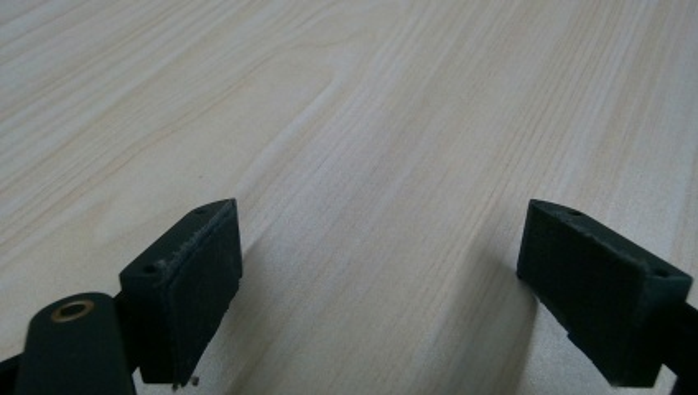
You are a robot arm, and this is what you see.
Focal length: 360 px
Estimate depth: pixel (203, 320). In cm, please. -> The depth is 7.1 cm.
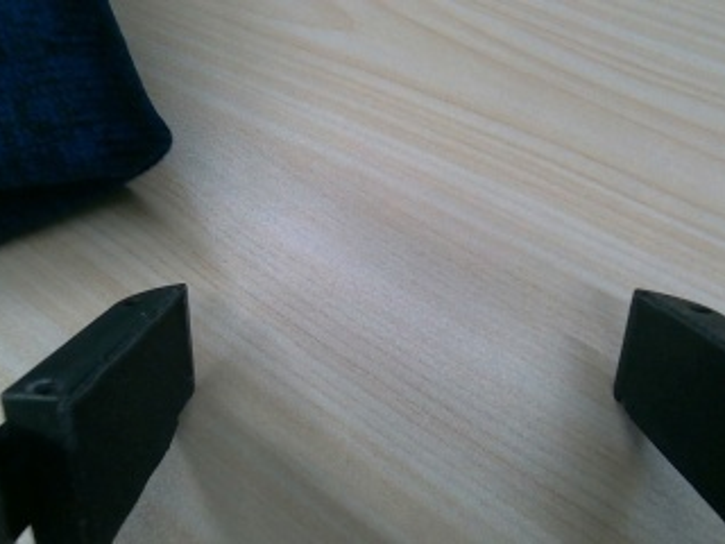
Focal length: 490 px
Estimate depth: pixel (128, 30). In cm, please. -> The depth is 15.3 cm.
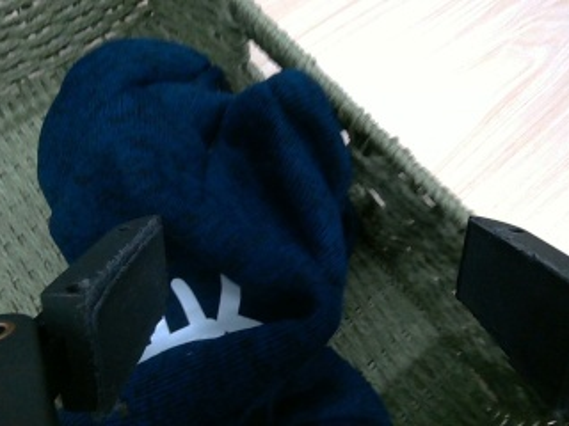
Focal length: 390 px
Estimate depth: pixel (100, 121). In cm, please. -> The depth is 15.1 cm.
